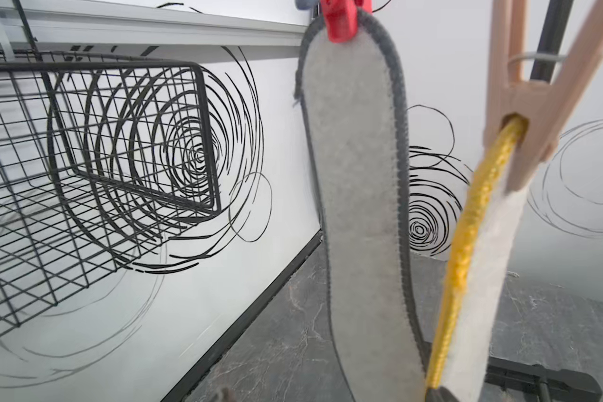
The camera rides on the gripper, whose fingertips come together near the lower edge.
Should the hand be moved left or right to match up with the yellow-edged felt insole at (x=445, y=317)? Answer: Right
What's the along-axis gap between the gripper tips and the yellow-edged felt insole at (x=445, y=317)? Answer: Approximately 20 mm
